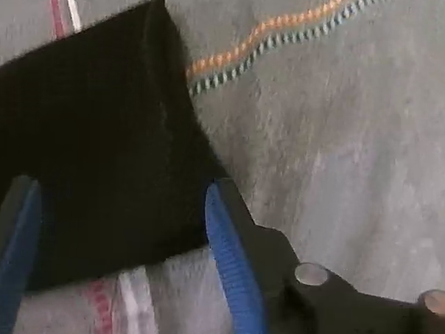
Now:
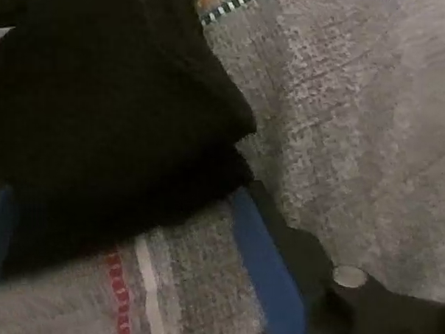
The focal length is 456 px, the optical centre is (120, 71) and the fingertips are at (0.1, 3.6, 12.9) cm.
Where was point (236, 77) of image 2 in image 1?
[215, 145]
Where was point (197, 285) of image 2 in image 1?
[171, 312]
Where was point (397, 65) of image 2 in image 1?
[349, 158]
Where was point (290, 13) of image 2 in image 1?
[268, 100]
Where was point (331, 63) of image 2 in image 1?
[296, 149]
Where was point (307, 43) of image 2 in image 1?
[279, 129]
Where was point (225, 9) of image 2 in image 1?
[210, 82]
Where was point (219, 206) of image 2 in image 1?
[192, 252]
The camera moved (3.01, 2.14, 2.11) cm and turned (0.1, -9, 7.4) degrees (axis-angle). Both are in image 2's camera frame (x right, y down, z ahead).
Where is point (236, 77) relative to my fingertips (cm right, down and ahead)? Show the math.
Match in image 1: (215, 145)
Lens distortion: small
Corrected for the turn = (215, 145) rotated by (-0.1, 9, -7.4) degrees = (302, 131)
Disparity in x = 302 − 236 = 66 px
Pixels from centre = 302 − 120 = 182 px
Depth = (focal length × move right − pixels from centre × move ahead) / disparity = (456 × 3.01 − 182 × 2.11) / 66 = (1372.56 − 384.02) / 66 = 988.54 / 66 = 15.0 cm
Right of the camera = (x − centre x) × depth / focal length = (236 − 120) × 15.0 / 456 = 3.8 cm
Down from the camera = (y − centre y) × depth / focal length = (77 − 71) × 15.0 / 456 = 0.2 cm
From the fingertips = (right, down, depth) − fingertips = (3.8, 0.2, 15.0) − (0.1, 3.6, 12.9) = (3.7, -3.4, 2.1) cm
Between the fingers? no
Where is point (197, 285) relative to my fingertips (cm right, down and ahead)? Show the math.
Match in image 1: (171, 312)
Lens distortion: significant, but it mostly cancels in the depth
Corrected for the turn = (171, 312) rotated by (-0.1, 9, -7.4) degrees = (278, 308)
Disparity in x = 278 − 197 = 81 px
Pixels from centre = 278 − 120 = 158 px
Depth = (focal length × move right − pixels from centre × move ahead) / disparity = (456 × 3.01 − 158 × 2.11) / 81 = (1372.56 − 333.38) / 81 = 1039.18 / 81 = 12.8 cm
Right of the camera ≈ 2.4 cm
Down from the camera ≈ 6.6 cm
From the fingertips = (right, down, depth) − fingertips = (2.4, 6.6, 12.8) − (0.1, 3.6, 12.9) = (2.3, 3.0, -0.1) cm
Between the fingers? no
